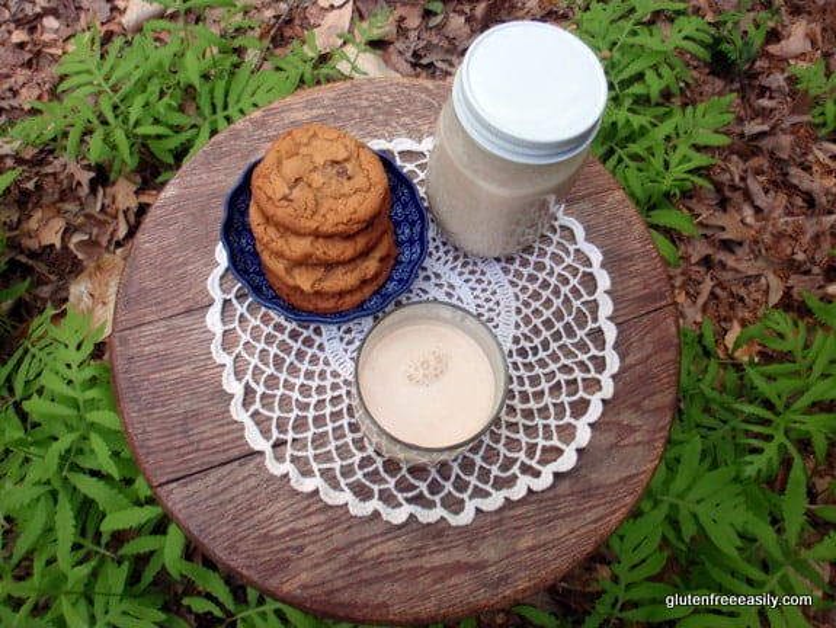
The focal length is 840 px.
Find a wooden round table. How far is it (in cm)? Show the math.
Position in the image: (304, 524)
Endpoints: (117, 319), (640, 493)
Size in the image = sqrt((640 - 117)^2 + (493 - 319)^2) = 551 px
Actual size: about 38.0 cm
Depth = focal length * actual size / size in the image = 840 * 38.0 / 551 = 57.9 cm
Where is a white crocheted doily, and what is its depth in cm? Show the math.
Position in the image: (497, 292)
Endpoints: (233, 415), (614, 339)
Size in the image = sqrt((614 - 233)^2 + (415 - 339)^2) = 389 px
Actual size: about 27.2 cm
Depth = focal length * actual size / size in the image = 840 * 27.2 / 389 = 58.7 cm
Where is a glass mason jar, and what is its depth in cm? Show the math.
Position in the image: (513, 135)
Endpoints: (470, 252), (557, 28)
Size in the image = sqrt((557 - 470)^2 + (252 - 28)^2) = 240 px
Actual size: about 14.2 cm
Depth = focal length * actual size / size in the image = 840 * 14.2 / 240 = 49.7 cm
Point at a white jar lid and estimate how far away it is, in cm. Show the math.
Position in the image: (529, 92)
Endpoints: (457, 73), (602, 111)
Size in the image = sqrt((602 - 457)^2 + (111 - 73)^2) = 150 px
Actual size: about 8.7 cm
Depth = focal length * actual size / size in the image = 840 * 8.7 / 150 = 48.7 cm
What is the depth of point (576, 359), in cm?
60.3
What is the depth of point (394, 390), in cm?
54.2
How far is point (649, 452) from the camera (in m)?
0.592
